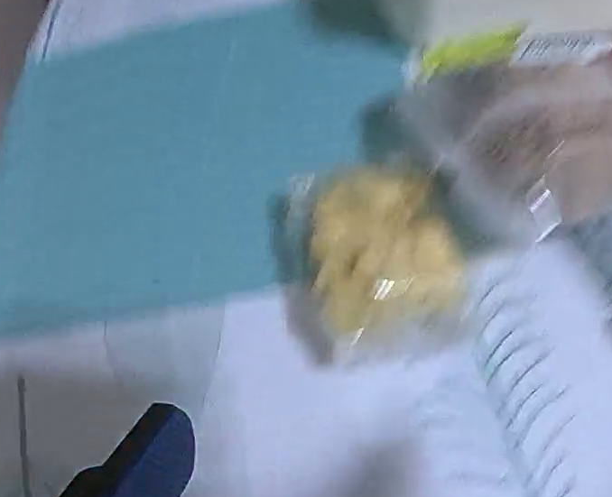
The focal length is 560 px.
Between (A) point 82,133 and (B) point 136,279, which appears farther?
(A) point 82,133

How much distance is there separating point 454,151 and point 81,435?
0.20 m

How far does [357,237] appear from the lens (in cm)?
22.4

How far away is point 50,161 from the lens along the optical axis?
1.026 ft

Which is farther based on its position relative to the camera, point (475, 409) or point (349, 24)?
point (349, 24)

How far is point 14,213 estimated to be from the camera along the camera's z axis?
0.967 ft

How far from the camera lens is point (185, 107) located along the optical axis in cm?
32.1

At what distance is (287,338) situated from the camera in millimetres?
234

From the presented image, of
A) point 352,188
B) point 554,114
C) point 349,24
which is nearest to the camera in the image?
point 554,114

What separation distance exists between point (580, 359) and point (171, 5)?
369mm

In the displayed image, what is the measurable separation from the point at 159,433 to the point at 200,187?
19.9cm

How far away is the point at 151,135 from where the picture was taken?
1.024ft

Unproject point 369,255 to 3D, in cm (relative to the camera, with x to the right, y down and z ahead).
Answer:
(2.5, 0.3, 21.9)

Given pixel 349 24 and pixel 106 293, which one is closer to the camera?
pixel 106 293

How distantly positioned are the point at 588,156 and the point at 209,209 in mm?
178

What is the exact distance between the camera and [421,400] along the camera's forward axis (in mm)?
212

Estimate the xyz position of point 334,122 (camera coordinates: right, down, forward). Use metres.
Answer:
(0.014, -0.069, 0.300)

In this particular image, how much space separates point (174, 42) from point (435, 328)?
0.27m

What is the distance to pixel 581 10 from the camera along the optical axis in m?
0.30

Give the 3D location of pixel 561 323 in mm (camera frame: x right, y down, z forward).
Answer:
(109, 33, 220)

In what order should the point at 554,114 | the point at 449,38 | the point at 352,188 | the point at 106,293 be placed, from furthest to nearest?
the point at 449,38 > the point at 106,293 > the point at 352,188 > the point at 554,114

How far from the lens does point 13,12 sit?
1.23 meters

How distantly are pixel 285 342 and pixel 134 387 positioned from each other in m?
0.07
